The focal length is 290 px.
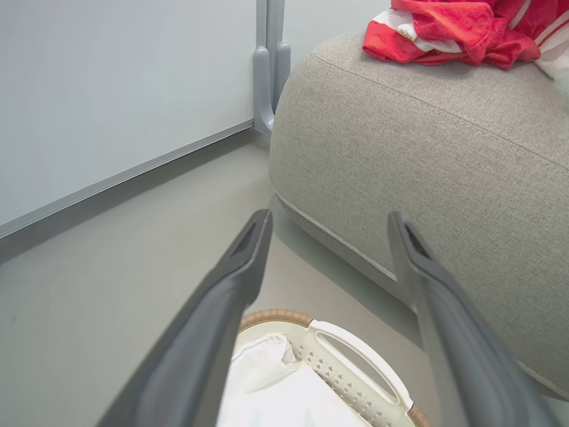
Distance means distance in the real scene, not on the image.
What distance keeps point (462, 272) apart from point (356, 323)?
20.7 centimetres

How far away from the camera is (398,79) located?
0.971 feet

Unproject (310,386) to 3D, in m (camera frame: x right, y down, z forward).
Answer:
(0.030, 0.193, 0.324)

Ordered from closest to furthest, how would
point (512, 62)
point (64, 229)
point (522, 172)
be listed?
point (522, 172)
point (512, 62)
point (64, 229)

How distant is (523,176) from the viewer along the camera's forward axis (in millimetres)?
233

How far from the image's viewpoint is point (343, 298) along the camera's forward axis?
0.481 metres

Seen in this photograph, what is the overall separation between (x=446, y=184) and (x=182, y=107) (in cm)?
48.8

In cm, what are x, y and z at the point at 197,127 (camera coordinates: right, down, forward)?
(-17.6, -17.9, 61.3)

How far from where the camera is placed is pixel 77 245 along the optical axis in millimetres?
520

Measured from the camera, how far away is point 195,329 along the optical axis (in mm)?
66

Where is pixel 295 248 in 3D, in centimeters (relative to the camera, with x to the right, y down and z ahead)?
(2.3, 6.5, 54.6)

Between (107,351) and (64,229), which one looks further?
(64,229)

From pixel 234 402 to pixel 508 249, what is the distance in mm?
326

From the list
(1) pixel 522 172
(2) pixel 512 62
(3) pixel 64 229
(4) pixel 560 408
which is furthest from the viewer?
(3) pixel 64 229

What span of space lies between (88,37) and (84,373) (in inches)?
17.26

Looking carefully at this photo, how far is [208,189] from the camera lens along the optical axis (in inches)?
25.17

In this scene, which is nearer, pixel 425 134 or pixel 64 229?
pixel 425 134

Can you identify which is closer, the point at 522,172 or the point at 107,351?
the point at 522,172

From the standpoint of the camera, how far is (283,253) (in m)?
0.537

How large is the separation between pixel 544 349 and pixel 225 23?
67.7 centimetres

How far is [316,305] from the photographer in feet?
1.543

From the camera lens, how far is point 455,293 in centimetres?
6.9

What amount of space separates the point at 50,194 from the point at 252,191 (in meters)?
0.336
